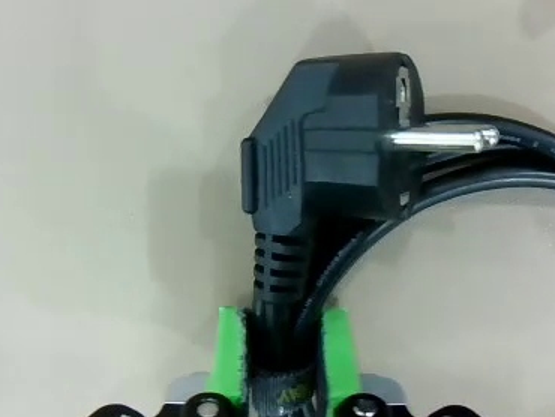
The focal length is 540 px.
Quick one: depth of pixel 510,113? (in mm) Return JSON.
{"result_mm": 140}
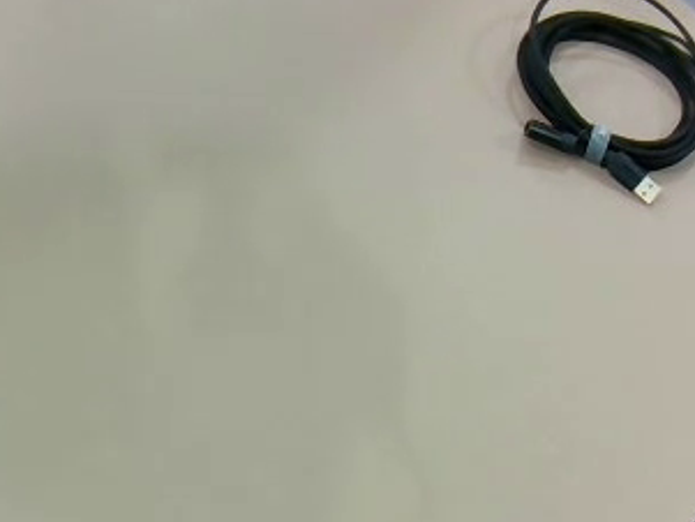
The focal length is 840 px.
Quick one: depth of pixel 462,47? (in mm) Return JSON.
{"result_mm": 536}
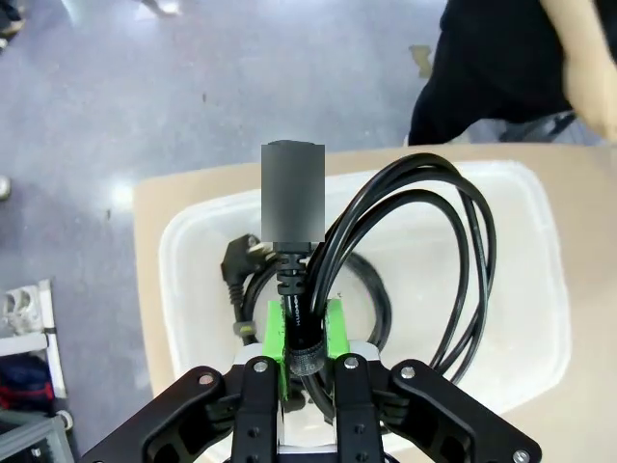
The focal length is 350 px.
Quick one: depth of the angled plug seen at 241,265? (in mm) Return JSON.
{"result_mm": 313}
